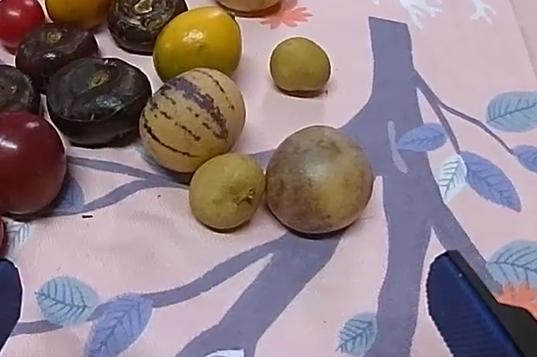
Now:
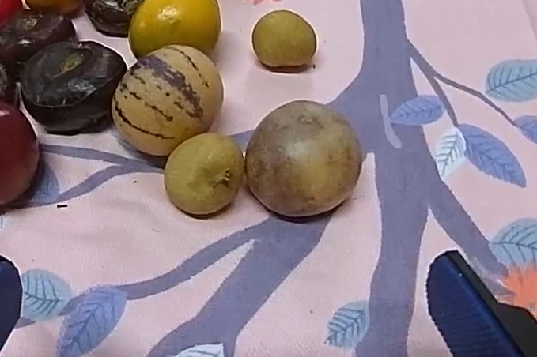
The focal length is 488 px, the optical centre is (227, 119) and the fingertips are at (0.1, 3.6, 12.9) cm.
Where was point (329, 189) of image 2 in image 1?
[344, 209]
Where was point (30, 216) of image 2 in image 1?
[55, 224]
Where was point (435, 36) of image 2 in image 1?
[440, 67]
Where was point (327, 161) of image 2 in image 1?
[344, 183]
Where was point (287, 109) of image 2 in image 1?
[306, 133]
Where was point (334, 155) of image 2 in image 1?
[350, 178]
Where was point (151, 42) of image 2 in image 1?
[177, 63]
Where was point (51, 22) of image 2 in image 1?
[76, 37]
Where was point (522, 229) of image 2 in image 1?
[516, 250]
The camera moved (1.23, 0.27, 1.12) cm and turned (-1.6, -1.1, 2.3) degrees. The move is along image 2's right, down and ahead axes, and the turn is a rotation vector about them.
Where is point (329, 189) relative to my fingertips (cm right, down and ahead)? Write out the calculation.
In image 1: (344, 209)
Lens distortion: small
Corrected for the turn = (344, 209) rotated by (1.6, 1.1, -2.3) degrees = (357, 190)
Disparity in x = 357 − 329 = 28 px
Pixels from centre = 357 − 227 = 130 px
Depth = (focal length × move right − pixels from centre × move ahead) / disparity = (488 × 1.23 − 130 × 1.12) / 28 = (600.24 − 145.6) / 28 = 454.64 / 28 = 16.2 cm
Right of the camera = (x − centre x) × depth / focal length = (329 − 227) × 16.2 / 488 = 3.4 cm
Down from the camera = (y − centre y) × depth / focal length = (189 − 119) × 16.2 / 488 = 2.3 cm
Offset = (right, down, depth) − fingertips = (3.4, 2.3, 16.2) − (0.1, 3.6, 12.9) = (3.3, -1.3, 3.3) cm
Between the fingers? no
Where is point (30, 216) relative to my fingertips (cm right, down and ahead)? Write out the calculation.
In image 1: (55, 224)
Lens distortion: too large to triangulate
Depth by eye ≈ 16.9 cm
Right of the camera ≈ -7.4 cm
Down from the camera ≈ 3.6 cm
Offset = (right, down, depth) − fingertips = (-7.4, 3.6, 16.9) − (0.1, 3.6, 12.9) = (-7.5, 0.0, 4.0) cm
Between the fingers? no
